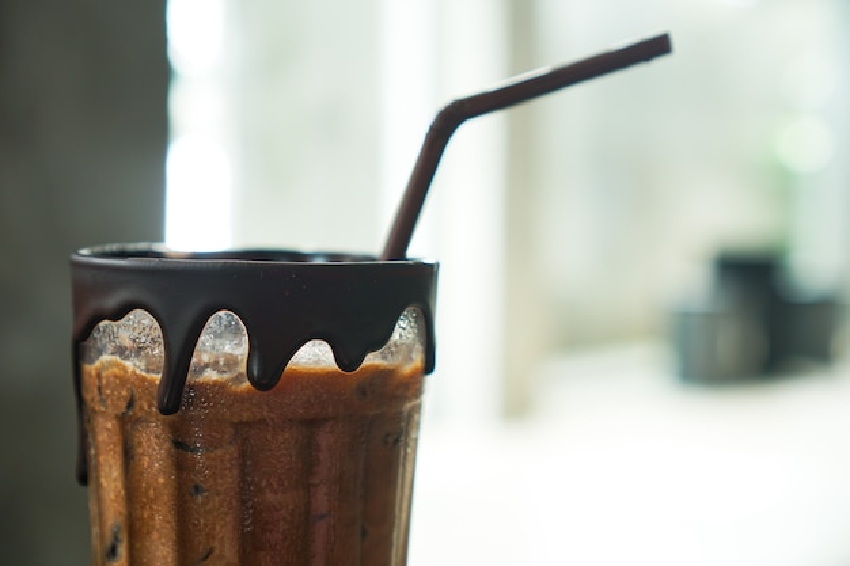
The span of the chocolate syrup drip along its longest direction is 8.0 cm.
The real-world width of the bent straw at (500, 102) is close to 0.5 cm.
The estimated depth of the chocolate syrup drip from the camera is 26.9 cm.
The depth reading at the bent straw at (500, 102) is 30.3 cm.
